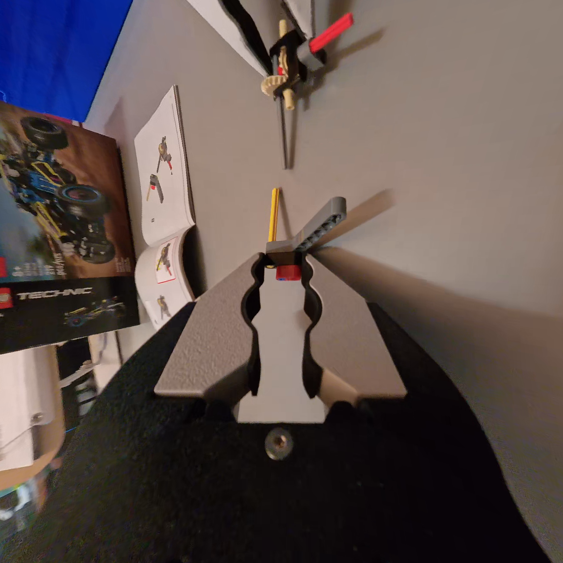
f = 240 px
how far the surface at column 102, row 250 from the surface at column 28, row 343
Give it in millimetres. 121 millimetres
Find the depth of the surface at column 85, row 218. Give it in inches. 11.2 inches
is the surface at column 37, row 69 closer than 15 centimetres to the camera no
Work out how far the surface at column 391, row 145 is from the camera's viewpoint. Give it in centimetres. 11.8 centimetres
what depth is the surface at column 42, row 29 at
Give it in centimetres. 27.4 centimetres
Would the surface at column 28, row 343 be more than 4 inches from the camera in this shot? yes
